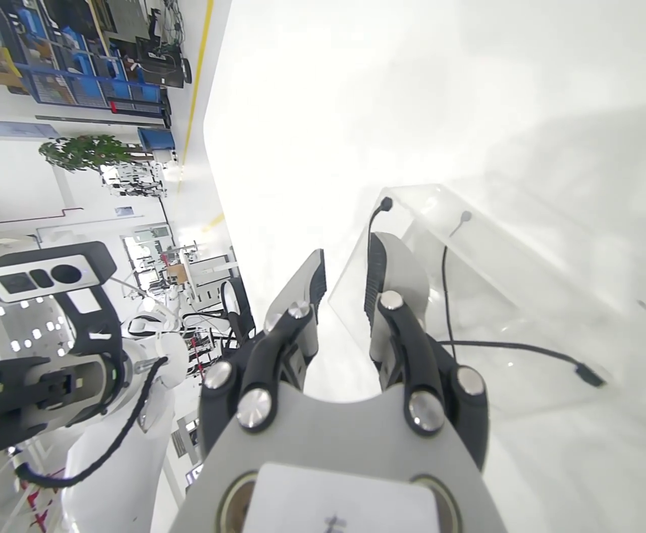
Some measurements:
> What's the distance to point (187, 169) from the camera position?
1: 863.4 cm 2: 404.6 cm
2
> What's the camera's distance to point (149, 110)?
1: 809.8 cm 2: 392.5 cm
2
> How far does the camera sit from point (415, 102)?
1: 6.9 cm 2: 4.1 cm 3: 11.7 cm 4: 19.7 cm
3
> In terms of distance from the camera, by what margin does point (295, 250) exceed point (465, 298)?
1: 21.9 cm 2: 9.0 cm 3: 34.3 cm 4: 14.0 cm
4
